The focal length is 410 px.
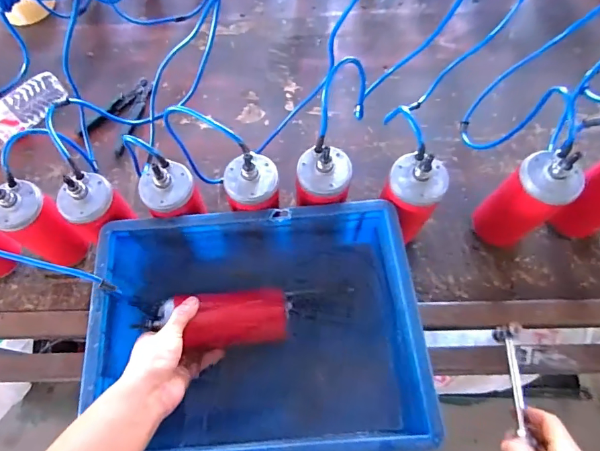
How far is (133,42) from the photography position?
2.828 ft

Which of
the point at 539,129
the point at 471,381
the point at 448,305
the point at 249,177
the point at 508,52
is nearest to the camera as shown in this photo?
the point at 249,177

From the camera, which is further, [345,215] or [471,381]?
[471,381]

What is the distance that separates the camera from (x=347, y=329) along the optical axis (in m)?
0.578

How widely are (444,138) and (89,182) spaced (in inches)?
24.35

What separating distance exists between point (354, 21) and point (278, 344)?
70.3cm

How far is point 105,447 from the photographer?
1.252 feet

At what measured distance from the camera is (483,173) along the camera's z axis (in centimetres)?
74.4

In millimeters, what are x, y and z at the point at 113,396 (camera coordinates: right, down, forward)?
(-196, 179, 417)

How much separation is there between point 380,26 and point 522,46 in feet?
0.927

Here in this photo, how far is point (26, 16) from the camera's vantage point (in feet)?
2.743

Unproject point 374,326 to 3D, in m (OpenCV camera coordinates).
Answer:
(0.099, 0.136, 0.571)

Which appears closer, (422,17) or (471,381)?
(422,17)

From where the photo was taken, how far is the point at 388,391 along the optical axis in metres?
0.544

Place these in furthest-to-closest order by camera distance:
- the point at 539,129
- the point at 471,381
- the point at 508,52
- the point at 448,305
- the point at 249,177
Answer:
the point at 471,381 → the point at 508,52 → the point at 539,129 → the point at 448,305 → the point at 249,177

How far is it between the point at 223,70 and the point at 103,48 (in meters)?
0.275

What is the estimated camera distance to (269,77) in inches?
33.02

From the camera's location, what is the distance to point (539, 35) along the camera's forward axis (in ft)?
2.822

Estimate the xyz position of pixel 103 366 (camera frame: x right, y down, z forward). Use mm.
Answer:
(-248, 178, 500)

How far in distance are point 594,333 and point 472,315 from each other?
745mm

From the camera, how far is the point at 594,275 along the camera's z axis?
69.9cm

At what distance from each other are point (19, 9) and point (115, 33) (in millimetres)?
206

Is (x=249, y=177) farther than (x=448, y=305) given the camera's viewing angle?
No
